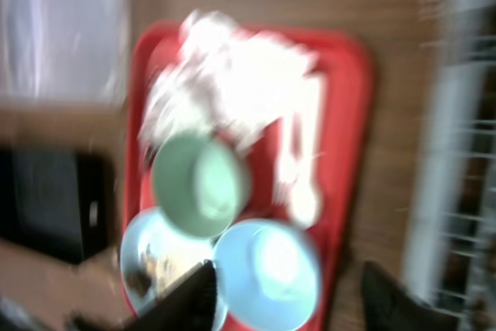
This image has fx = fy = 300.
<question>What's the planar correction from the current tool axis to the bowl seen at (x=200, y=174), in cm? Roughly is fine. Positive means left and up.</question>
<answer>(11, -9)</answer>
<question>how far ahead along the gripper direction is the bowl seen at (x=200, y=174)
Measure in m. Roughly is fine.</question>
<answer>0.26</answer>
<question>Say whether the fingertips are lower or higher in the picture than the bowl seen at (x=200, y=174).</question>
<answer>lower</answer>
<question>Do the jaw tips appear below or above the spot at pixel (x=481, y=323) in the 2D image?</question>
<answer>above</answer>
